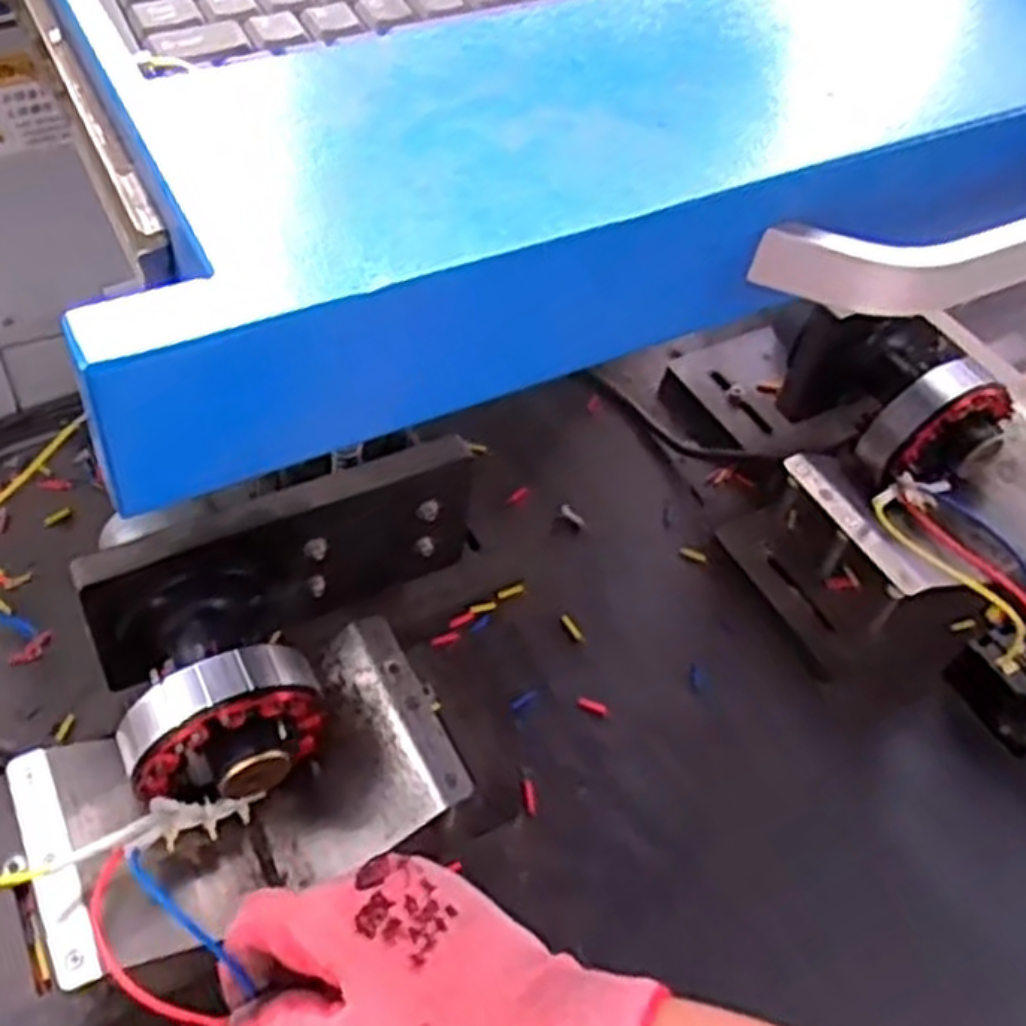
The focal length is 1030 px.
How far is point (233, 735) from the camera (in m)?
0.420
